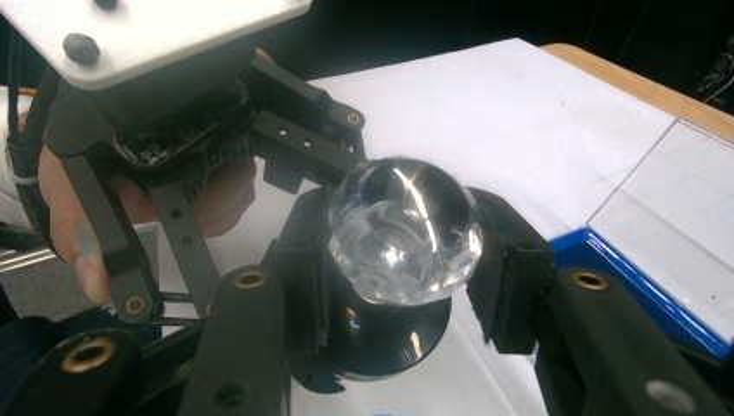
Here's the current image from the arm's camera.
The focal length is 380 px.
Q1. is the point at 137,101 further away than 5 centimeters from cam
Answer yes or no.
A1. yes

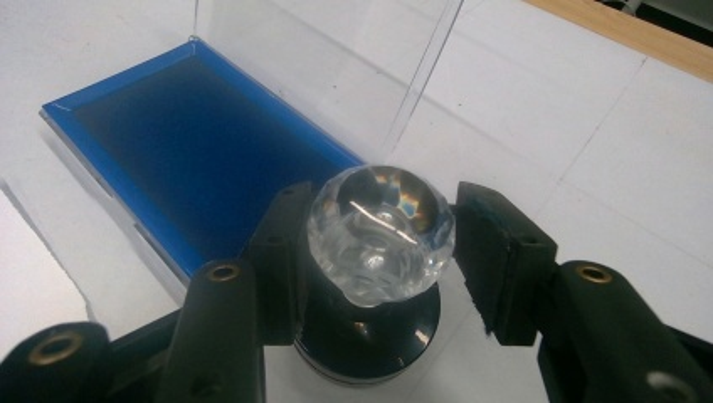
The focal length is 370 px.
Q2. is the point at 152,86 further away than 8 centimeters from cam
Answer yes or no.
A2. yes

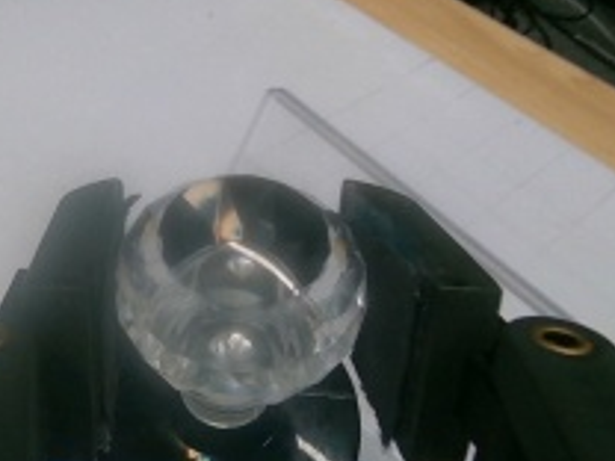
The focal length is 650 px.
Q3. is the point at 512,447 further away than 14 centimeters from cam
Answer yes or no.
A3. no

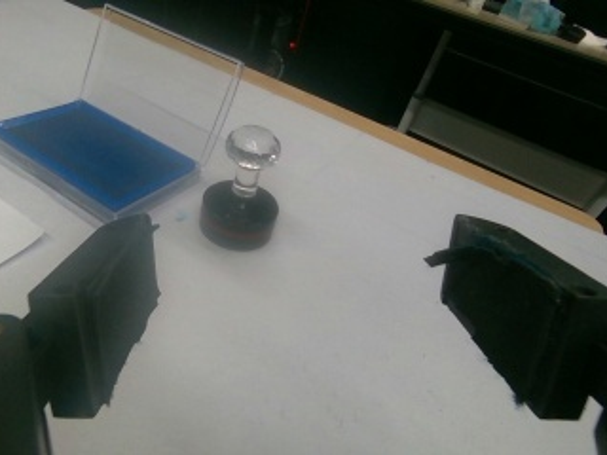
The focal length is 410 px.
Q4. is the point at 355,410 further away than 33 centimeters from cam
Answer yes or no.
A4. no

